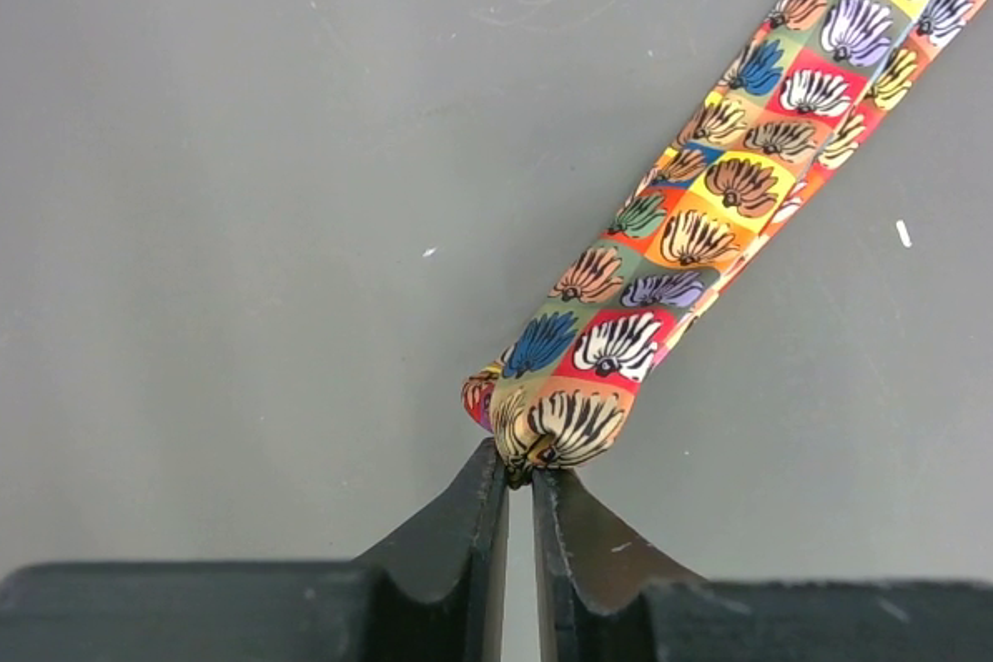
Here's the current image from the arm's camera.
Advance the TCP 60 millimeters along its approach direction: would it remain short of the fabric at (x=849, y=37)?
a: Yes b: No
-> a
How far should you strafe to line up with the fabric?
a: 87 millimeters right b: 87 millimeters left
-> a
